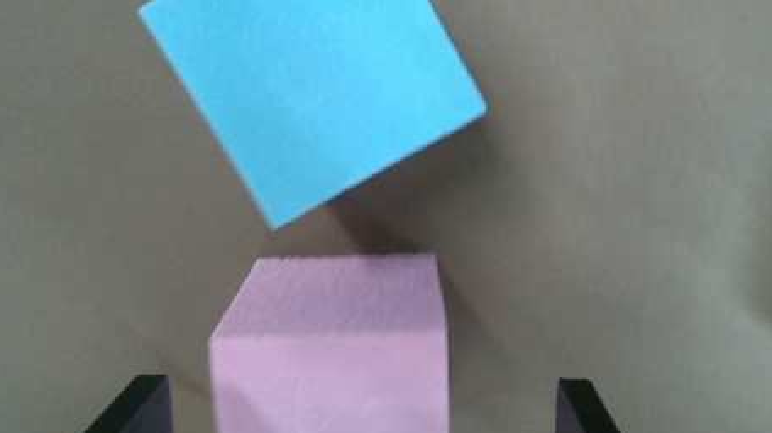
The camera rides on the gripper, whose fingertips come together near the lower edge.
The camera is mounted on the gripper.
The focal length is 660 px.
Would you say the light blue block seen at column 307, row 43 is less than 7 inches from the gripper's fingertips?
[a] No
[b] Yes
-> b
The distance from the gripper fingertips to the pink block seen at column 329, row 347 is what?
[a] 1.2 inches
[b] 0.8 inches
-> b
